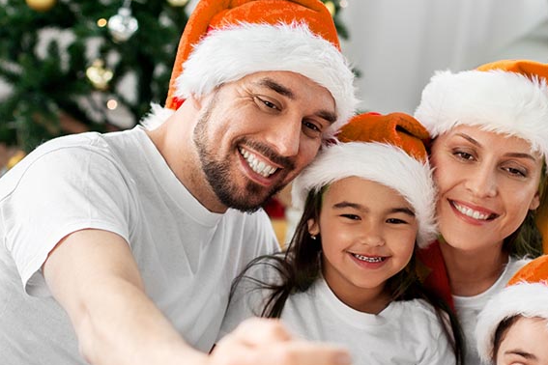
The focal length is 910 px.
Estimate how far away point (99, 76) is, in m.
2.783
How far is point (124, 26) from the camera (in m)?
2.637
